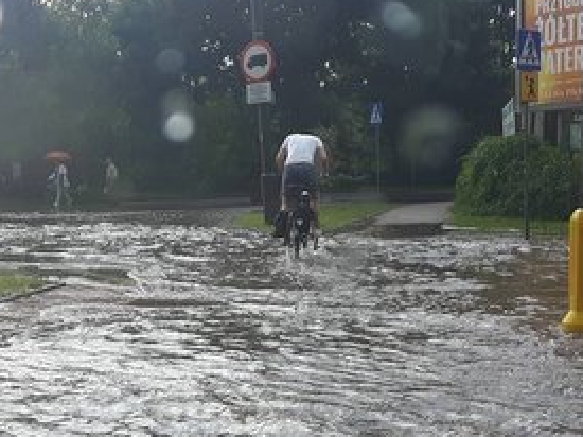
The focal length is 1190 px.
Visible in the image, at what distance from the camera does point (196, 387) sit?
6732 millimetres

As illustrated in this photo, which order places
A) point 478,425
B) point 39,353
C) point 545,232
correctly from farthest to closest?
point 545,232
point 39,353
point 478,425

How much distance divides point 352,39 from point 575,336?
38.7 metres

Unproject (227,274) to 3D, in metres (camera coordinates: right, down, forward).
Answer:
(-0.75, 0.67, 14.05)

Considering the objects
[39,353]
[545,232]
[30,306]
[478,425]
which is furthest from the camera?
[545,232]

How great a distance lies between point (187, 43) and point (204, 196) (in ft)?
27.6

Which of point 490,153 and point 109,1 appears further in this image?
point 109,1

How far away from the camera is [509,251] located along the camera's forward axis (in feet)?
56.2

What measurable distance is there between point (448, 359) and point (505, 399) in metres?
1.38

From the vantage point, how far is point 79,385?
22.5ft

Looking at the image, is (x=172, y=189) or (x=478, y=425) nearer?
(x=478, y=425)

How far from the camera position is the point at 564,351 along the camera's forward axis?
796cm

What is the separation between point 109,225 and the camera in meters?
26.7

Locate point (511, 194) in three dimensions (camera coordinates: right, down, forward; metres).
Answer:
(4.58, -0.50, 25.01)

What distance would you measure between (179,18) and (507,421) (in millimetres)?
39599

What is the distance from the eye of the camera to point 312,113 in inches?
1815

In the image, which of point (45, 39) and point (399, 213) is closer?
point (399, 213)

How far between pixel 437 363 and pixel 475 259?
843 centimetres

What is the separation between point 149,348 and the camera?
27.1 feet

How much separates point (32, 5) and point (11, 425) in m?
55.6

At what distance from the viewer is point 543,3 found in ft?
94.6

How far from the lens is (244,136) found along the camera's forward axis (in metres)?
50.7

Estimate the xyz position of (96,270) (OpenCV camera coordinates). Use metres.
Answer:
(-2.45, 0.65, 14.83)
